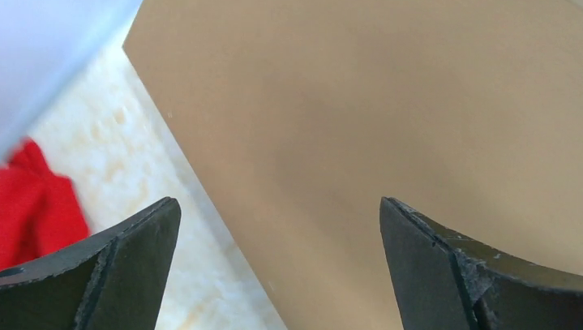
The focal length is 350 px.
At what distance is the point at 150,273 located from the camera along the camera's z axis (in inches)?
4.58

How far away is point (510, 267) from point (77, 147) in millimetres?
481

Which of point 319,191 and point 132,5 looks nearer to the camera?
point 319,191

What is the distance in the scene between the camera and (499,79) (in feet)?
0.633

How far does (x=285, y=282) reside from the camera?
0.294 meters

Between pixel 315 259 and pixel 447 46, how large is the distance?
17.6 centimetres

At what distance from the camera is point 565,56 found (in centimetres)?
17.7

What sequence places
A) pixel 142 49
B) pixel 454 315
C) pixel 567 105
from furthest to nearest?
pixel 142 49 > pixel 567 105 > pixel 454 315

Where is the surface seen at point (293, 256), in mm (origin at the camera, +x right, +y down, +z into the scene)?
(2, 75, 288)

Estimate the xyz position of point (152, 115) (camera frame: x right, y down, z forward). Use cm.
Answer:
(-17.4, -6.2, 43.0)

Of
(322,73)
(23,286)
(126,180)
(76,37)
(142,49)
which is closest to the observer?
(23,286)

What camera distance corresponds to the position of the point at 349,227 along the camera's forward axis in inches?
10.06

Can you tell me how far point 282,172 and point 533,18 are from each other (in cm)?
18.5

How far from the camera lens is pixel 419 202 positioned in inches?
8.83

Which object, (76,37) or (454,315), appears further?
(76,37)

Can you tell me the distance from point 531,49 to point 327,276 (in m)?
0.197

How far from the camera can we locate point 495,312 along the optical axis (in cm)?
7.3

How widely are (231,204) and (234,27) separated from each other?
155mm

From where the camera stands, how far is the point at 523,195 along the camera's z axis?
0.194 m

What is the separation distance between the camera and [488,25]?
193mm

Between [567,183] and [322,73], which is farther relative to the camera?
[322,73]

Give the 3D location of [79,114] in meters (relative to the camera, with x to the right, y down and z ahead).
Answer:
(-0.276, -0.065, 0.443)

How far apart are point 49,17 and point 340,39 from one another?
378 millimetres
